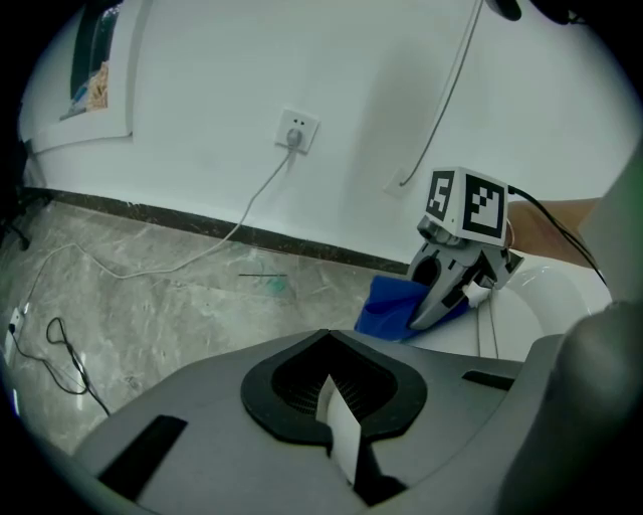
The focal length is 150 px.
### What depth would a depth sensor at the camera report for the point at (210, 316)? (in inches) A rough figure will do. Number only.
14

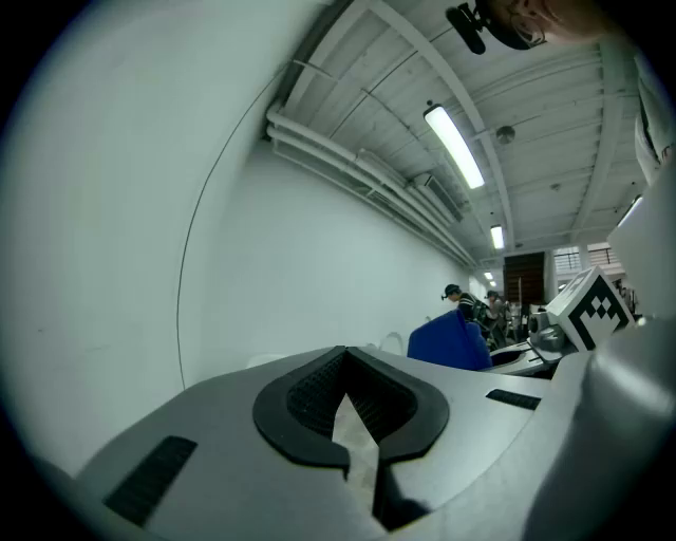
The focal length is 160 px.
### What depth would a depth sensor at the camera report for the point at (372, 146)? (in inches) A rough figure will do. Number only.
64

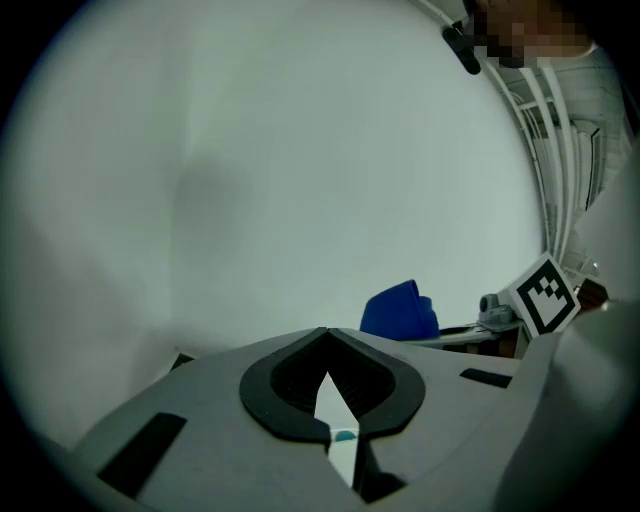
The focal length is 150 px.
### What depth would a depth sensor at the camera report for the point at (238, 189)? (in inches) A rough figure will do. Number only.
15

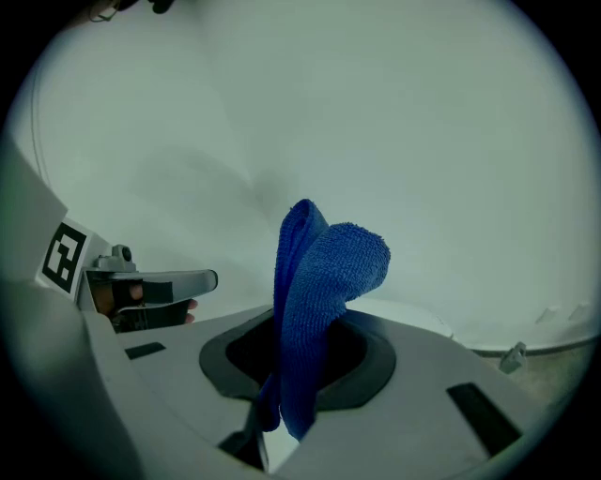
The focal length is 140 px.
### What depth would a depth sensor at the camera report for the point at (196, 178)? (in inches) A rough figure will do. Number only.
17

